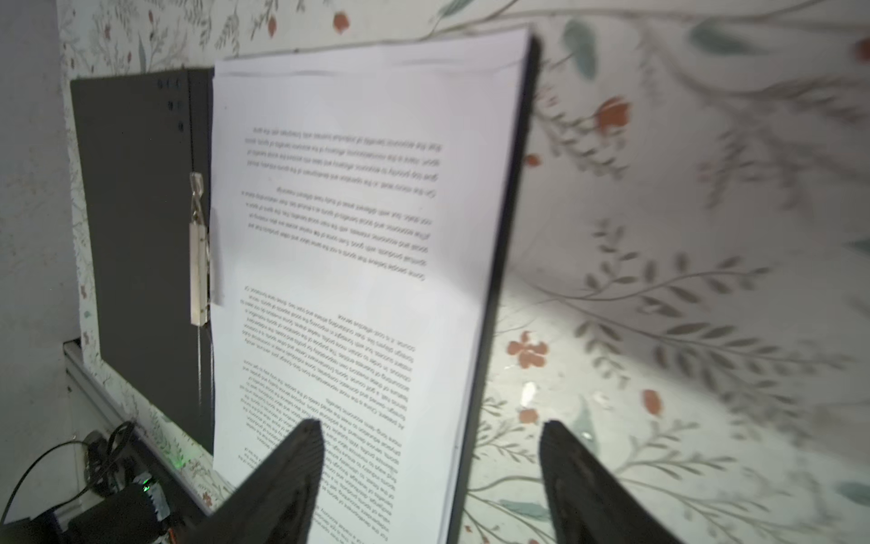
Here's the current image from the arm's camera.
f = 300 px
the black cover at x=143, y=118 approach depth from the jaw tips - 23.1 cm.
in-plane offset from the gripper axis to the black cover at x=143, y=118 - 25.0 cm to the left, 7.6 cm up.
